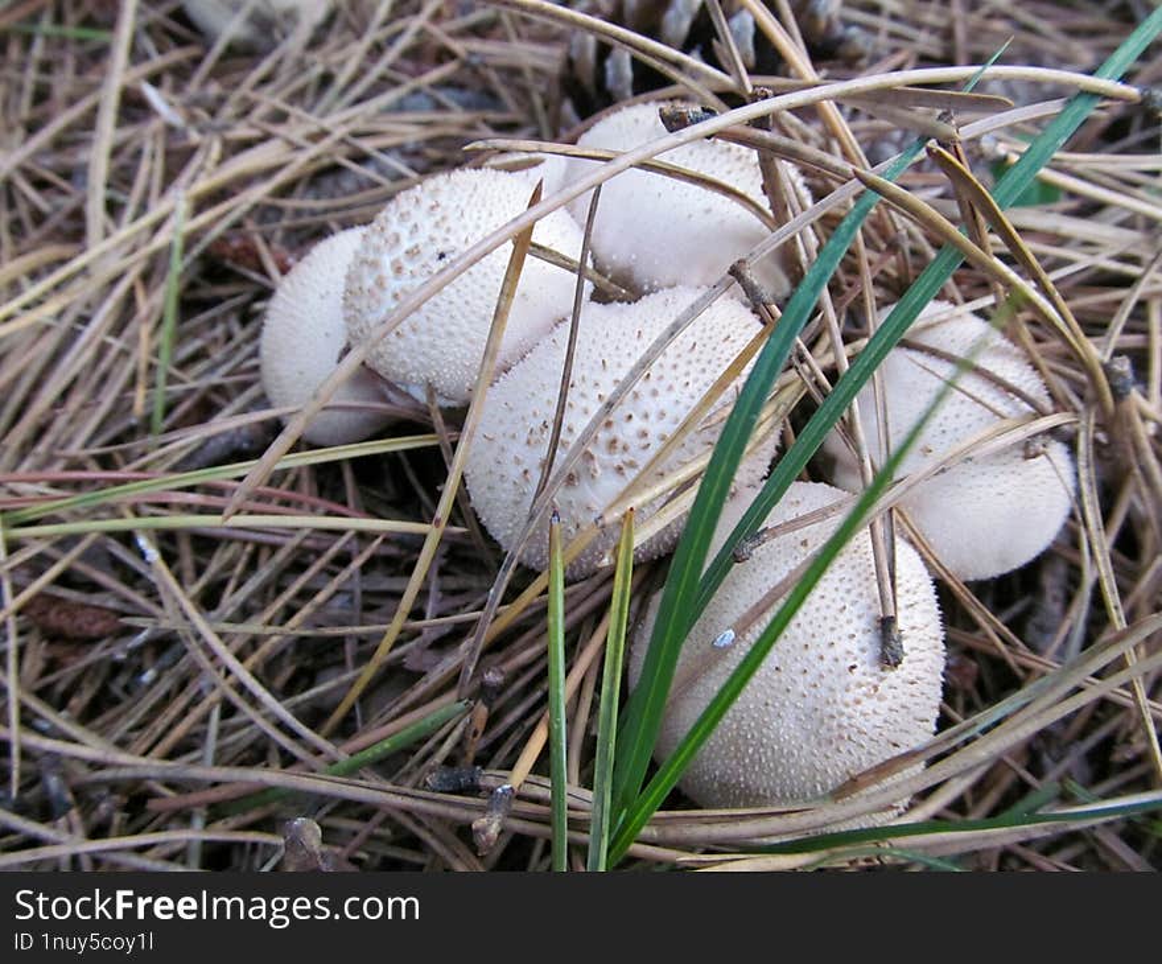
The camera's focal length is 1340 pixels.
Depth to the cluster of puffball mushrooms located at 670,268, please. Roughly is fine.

198 millimeters

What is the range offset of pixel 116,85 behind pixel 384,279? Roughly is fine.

66 millimeters

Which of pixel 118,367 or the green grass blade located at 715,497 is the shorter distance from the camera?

The green grass blade located at 715,497

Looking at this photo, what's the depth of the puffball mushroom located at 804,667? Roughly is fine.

170 millimeters

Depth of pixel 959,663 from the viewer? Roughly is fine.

199 millimeters

